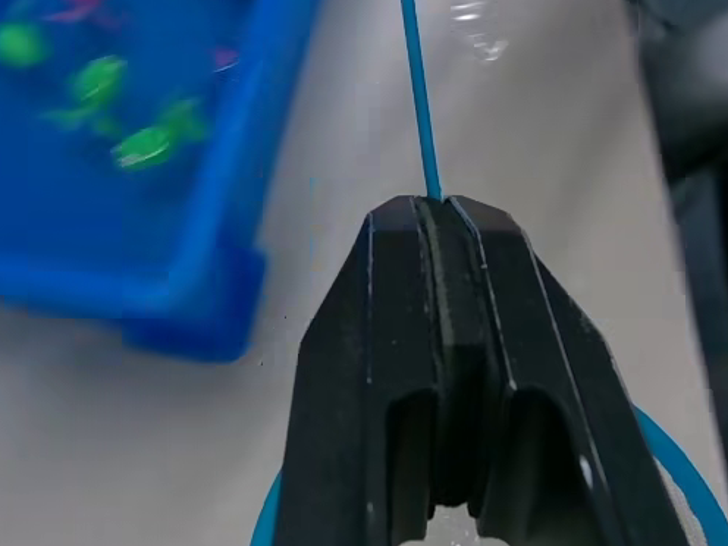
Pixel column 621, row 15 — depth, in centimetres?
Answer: 29 centimetres
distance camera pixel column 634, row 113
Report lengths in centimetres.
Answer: 26 centimetres
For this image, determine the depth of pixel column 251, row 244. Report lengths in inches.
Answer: 9 inches
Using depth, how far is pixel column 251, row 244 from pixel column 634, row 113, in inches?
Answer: 7 inches
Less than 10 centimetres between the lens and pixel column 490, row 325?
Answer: Yes
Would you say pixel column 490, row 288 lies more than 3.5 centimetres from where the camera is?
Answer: Yes
